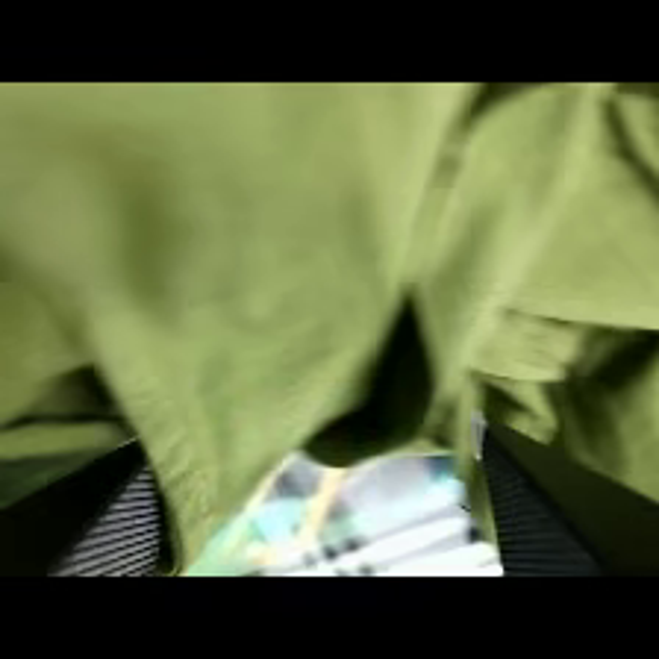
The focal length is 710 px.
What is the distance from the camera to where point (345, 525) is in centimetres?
29.9

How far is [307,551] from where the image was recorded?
11.69 inches

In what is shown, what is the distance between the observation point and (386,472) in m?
0.293

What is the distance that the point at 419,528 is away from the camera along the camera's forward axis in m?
0.317

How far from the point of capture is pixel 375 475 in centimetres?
29.1

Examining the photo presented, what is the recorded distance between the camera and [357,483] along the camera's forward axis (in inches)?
11.43

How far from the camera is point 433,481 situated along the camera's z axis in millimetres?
305

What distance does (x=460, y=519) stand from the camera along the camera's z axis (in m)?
0.326
